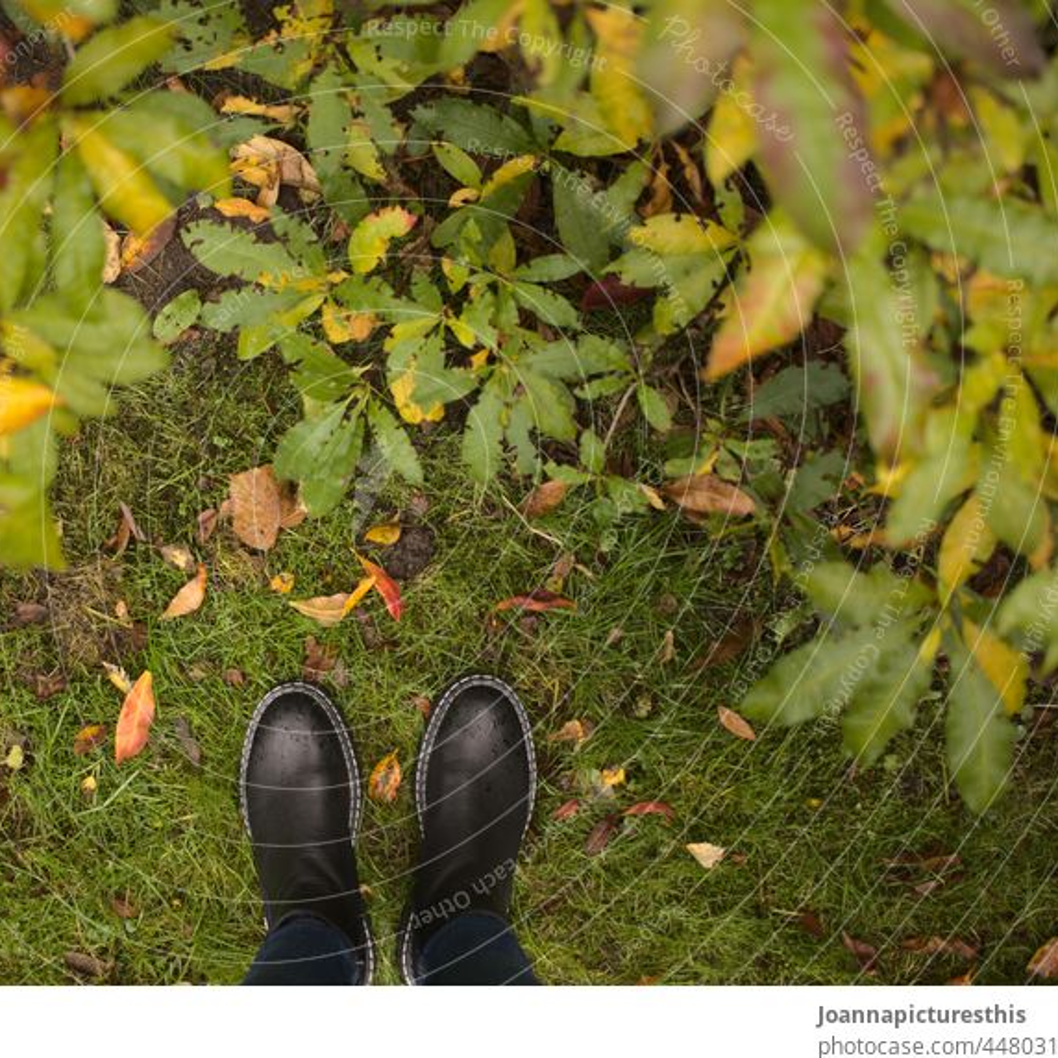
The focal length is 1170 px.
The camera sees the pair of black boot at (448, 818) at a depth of 105 centimetres.
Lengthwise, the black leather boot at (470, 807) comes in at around 28 centimetres.
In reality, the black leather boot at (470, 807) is 10 centimetres wide.
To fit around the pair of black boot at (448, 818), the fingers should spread 25 centimetres.
